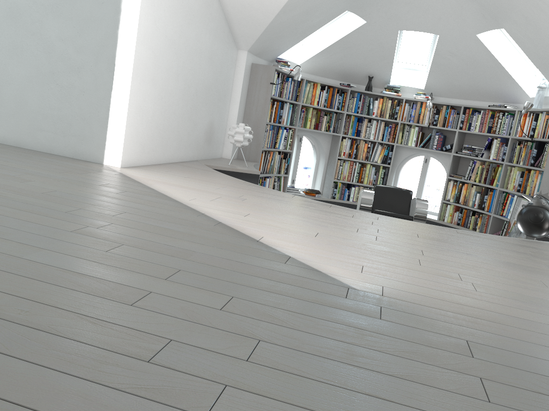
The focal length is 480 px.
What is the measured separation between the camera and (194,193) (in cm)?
351

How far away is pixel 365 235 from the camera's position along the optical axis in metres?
3.04

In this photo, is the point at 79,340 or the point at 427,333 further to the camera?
the point at 427,333

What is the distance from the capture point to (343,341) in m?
1.45

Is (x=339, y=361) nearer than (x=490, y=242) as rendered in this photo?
Yes

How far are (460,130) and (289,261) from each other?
6.24 m

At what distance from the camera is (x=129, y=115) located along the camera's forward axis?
13.4 ft

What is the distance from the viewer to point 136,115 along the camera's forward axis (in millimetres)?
4209

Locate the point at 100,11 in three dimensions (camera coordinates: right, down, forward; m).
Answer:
(-1.46, -1.64, 3.99)

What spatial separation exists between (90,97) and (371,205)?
346cm

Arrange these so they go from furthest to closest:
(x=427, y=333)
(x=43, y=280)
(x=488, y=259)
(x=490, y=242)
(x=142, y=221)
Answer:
(x=490, y=242) > (x=488, y=259) > (x=142, y=221) > (x=427, y=333) > (x=43, y=280)

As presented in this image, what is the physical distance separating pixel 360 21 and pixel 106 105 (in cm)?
426

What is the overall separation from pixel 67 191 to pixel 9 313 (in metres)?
1.70

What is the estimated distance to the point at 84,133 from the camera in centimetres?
417

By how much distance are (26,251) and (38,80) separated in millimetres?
3016

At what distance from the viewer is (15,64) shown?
4.24 m

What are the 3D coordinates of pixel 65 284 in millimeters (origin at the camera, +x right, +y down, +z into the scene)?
(-655, 249, 1515)

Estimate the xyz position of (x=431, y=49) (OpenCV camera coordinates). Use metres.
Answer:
(2.49, -2.47, 7.53)

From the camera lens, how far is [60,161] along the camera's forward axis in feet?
12.9

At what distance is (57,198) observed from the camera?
8.62ft

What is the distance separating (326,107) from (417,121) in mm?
1537

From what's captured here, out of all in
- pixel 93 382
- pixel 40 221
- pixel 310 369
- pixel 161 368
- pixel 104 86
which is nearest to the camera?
pixel 93 382

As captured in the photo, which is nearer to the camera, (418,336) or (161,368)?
(161,368)
